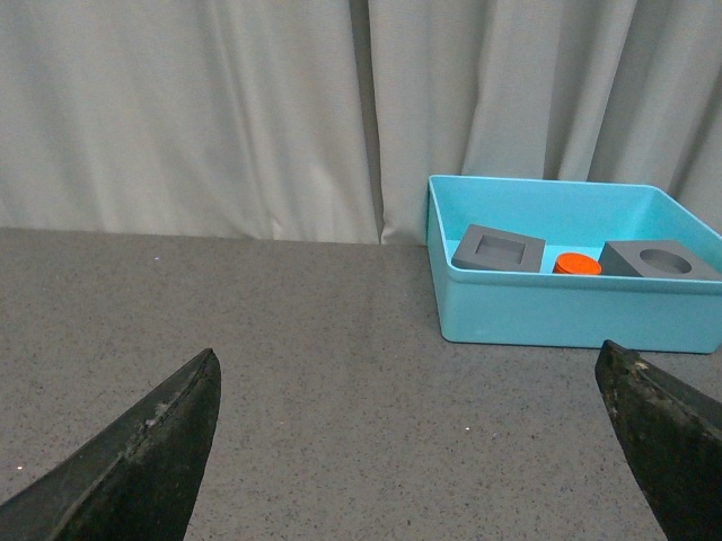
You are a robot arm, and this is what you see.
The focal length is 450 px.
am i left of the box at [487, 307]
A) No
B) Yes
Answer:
B
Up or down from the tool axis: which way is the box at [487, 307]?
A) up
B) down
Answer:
B
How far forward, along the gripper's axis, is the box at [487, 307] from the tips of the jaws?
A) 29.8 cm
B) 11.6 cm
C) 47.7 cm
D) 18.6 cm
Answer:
A
